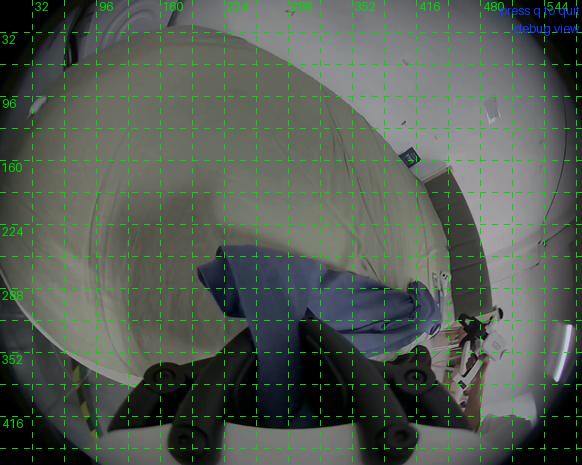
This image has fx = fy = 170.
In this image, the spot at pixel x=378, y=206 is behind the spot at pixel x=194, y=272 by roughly 11.1 inches.
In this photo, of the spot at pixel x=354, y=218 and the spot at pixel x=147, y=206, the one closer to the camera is the spot at pixel x=147, y=206.
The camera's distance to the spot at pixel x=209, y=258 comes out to 6.7 inches.
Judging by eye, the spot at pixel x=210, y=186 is 7.8 inches from the camera.
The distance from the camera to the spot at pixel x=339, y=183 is 14.2 inches.
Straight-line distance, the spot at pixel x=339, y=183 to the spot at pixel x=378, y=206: 6.4 inches.
